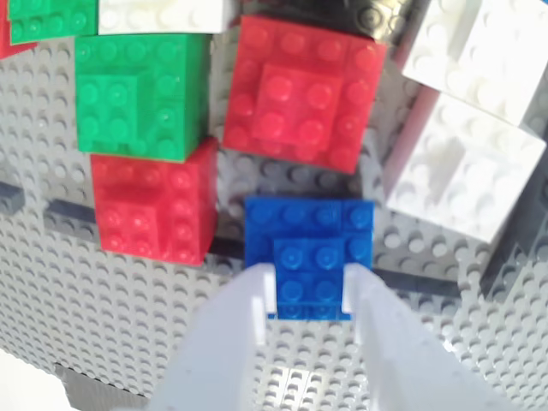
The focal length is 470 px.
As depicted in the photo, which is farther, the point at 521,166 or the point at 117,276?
the point at 117,276

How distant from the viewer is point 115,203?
111 millimetres

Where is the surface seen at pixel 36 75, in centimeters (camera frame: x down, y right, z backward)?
(-3.7, -8.8, -12.7)

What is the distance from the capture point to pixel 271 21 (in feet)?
0.314

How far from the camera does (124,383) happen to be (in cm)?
19.2

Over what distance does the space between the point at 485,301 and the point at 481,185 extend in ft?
0.192

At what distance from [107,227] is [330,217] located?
0.196 ft

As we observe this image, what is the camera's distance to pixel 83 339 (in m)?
0.181

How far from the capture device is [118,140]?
0.334ft

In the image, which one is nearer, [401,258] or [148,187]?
[148,187]

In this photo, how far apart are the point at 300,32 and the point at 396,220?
0.067 m

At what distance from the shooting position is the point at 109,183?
11.7 centimetres

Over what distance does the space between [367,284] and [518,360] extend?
0.355 feet

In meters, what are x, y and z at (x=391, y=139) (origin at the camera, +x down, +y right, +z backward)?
(-0.013, 0.025, -0.126)

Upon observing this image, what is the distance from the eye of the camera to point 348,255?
0.404 ft

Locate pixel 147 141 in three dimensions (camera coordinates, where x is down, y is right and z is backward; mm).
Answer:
(-11, -37, -109)

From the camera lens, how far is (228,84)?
125mm

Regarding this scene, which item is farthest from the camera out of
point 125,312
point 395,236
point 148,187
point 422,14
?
point 125,312

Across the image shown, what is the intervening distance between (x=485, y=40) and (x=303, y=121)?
4.2 centimetres

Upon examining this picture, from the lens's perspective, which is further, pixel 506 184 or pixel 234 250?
pixel 234 250

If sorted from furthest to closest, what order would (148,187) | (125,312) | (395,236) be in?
(125,312) → (395,236) → (148,187)

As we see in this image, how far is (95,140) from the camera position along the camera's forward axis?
0.351 ft

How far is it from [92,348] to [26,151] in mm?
97
